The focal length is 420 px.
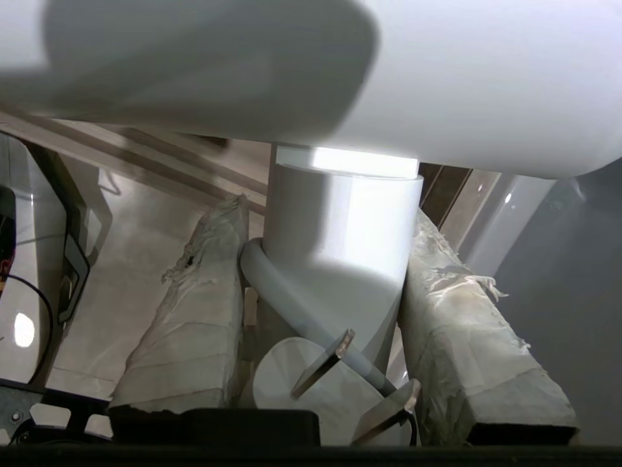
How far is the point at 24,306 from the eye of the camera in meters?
0.73

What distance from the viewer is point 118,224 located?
98.4 cm

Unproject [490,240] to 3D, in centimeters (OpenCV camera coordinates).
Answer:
(22.4, 1.0, 54.1)

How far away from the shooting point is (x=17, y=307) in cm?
72.2

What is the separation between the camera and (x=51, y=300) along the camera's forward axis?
76.8 centimetres

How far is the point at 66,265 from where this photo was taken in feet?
2.57

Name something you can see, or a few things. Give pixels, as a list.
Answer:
- white hair dryer [345, 259]

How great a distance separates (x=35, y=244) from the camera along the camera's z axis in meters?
0.72

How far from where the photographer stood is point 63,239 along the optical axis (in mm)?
769

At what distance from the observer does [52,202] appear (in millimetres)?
732
